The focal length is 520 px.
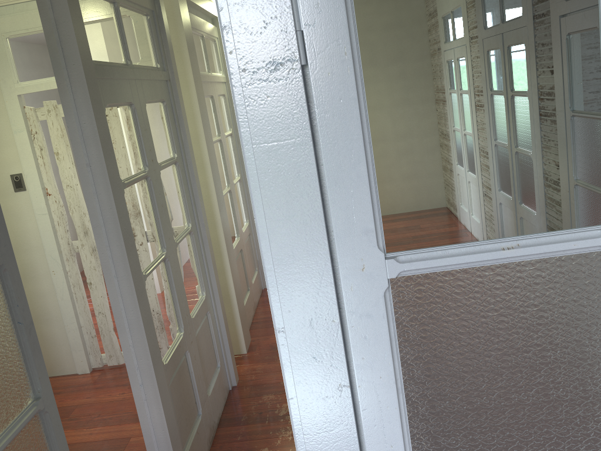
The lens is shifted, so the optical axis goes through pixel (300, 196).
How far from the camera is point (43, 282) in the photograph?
3980 millimetres

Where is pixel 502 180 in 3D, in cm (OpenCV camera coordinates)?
(32, -3, 83)

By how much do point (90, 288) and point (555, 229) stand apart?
12.5 feet

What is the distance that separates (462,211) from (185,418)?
2.32 metres

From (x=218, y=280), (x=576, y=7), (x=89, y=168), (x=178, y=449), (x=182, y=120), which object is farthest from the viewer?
(x=218, y=280)

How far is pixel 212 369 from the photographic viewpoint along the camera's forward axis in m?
3.25

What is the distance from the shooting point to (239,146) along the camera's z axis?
502 cm

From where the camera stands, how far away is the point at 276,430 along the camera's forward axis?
3.04 meters

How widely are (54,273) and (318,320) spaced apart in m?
3.63

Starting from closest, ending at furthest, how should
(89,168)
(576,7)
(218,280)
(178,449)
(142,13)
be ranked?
(576,7)
(89,168)
(178,449)
(142,13)
(218,280)

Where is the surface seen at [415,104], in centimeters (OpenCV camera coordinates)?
(18, -14, 81)

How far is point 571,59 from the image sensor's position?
78 centimetres

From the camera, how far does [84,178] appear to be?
208 cm

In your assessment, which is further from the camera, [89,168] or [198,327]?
[198,327]

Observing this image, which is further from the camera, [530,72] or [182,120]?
[182,120]

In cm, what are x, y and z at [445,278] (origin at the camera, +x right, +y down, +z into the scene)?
(24, 14, 87)

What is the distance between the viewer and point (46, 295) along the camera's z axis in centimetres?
400

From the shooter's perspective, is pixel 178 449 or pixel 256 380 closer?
pixel 178 449

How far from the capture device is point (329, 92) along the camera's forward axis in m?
0.80

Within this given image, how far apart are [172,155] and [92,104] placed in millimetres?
1100

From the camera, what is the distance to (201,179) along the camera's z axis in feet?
12.3

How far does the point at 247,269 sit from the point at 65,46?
3.01m

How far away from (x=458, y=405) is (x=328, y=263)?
35cm
